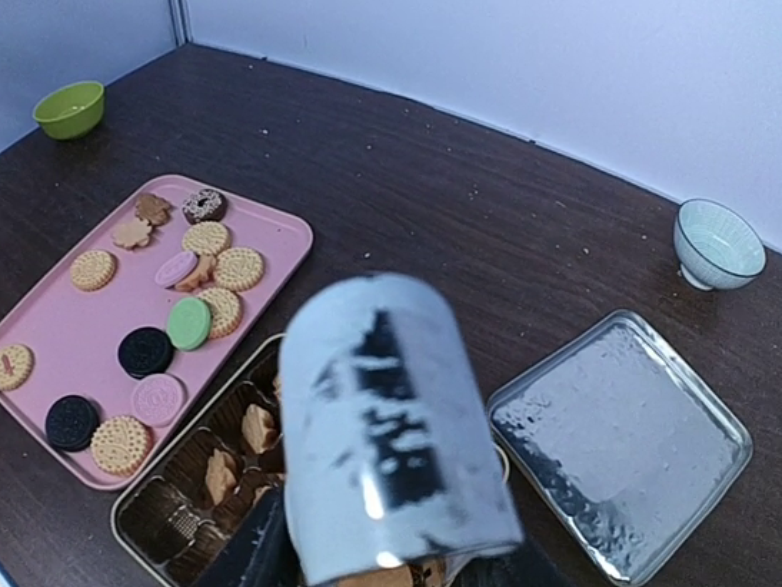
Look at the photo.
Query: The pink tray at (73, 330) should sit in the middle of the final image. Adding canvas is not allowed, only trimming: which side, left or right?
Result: right
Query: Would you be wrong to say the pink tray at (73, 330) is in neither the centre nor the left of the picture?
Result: yes
